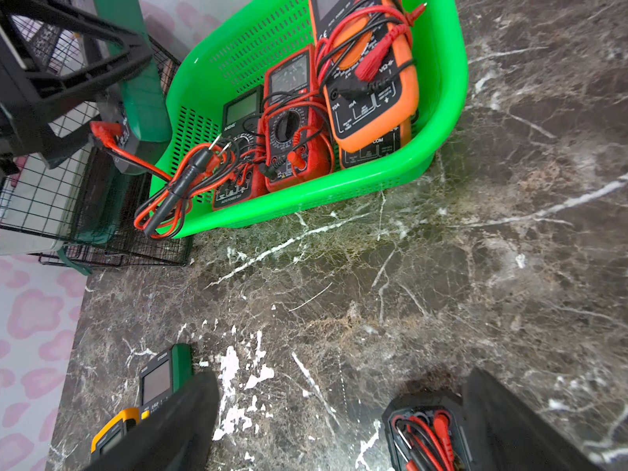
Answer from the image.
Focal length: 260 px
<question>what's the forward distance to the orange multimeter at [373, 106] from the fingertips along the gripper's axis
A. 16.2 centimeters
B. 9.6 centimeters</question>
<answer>A.</answer>
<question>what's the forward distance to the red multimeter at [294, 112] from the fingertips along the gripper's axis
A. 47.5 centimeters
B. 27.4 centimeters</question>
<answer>B.</answer>
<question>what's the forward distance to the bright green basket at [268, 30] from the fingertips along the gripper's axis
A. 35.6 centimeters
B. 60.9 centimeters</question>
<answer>A.</answer>
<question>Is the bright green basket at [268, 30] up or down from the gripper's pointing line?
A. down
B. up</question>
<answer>B.</answer>
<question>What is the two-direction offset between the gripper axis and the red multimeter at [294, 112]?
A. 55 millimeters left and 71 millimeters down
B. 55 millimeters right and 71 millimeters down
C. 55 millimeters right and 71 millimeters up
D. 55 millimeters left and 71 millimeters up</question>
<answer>D.</answer>
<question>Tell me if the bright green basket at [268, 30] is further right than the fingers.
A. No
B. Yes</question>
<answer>A.</answer>
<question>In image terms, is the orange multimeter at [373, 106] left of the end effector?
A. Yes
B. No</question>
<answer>B.</answer>
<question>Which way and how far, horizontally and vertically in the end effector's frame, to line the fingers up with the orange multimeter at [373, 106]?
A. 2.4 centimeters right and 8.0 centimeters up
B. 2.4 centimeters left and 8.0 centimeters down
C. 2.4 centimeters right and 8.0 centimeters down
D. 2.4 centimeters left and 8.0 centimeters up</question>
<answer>A.</answer>
